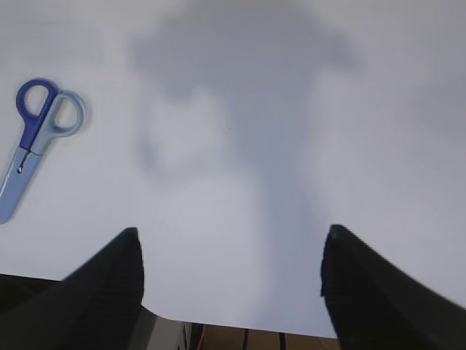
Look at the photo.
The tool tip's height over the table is 0.180 metres.
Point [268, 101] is 0.000 metres above the table.
